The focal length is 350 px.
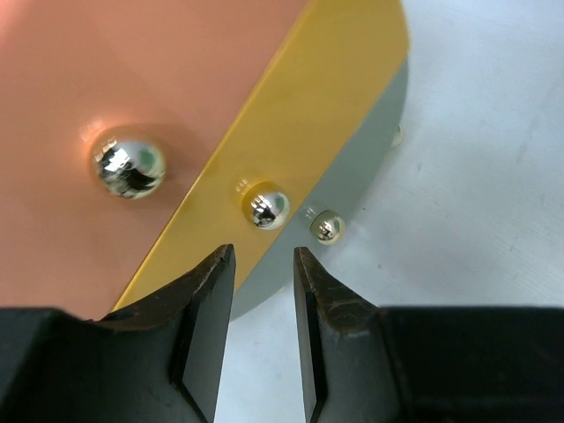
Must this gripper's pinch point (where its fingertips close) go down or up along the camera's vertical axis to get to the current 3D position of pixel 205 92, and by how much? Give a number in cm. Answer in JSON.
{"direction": "up", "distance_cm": 6.5}

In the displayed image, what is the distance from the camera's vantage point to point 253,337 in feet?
1.043

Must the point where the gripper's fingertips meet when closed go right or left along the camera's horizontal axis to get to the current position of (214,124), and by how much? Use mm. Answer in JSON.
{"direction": "left", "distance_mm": 20}

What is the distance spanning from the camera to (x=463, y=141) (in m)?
0.251

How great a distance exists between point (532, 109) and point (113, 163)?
262 mm

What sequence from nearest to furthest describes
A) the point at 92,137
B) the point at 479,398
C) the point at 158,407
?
the point at 479,398 → the point at 158,407 → the point at 92,137

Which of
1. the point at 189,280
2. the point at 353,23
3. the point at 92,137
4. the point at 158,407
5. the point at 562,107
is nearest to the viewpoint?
the point at 158,407

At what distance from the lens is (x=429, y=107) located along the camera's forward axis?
267 millimetres

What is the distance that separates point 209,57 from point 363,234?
192 millimetres

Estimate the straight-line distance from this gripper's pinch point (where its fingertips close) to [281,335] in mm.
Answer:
178

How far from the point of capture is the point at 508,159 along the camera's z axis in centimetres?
23.5

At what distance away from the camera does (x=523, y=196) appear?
0.745ft

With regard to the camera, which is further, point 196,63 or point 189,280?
point 196,63

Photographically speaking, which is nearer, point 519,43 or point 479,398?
point 479,398

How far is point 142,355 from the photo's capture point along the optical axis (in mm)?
53

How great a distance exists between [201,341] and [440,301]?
0.207 m

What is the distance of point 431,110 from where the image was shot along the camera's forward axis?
0.266m

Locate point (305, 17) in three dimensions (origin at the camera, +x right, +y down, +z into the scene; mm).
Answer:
(12, -79, 137)

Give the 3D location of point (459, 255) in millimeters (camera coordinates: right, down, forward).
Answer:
(129, 28, 241)

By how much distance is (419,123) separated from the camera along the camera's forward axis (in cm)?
26.9

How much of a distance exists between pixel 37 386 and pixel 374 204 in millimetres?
266

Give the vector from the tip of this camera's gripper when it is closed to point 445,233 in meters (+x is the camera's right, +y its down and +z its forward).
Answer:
(0.128, -0.004, 0.099)

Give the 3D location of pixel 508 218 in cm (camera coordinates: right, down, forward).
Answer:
(15.7, 0.2, 23.0)

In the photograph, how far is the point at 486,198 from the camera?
23.8 centimetres

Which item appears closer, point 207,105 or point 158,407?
point 158,407

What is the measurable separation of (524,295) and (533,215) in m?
0.052

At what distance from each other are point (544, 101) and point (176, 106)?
240mm
